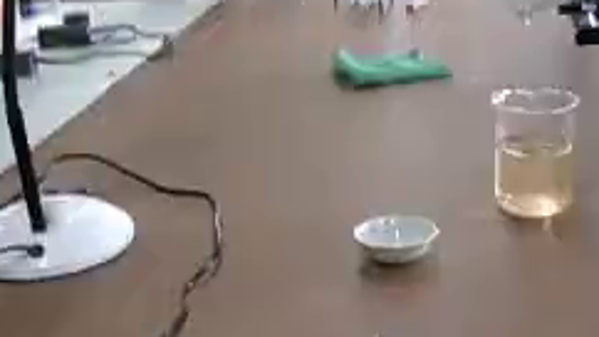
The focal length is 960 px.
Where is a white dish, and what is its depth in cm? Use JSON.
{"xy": [392, 239], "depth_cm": 76.0}
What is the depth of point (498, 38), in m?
1.51
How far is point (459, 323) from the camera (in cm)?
67.0
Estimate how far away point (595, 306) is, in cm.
68.6
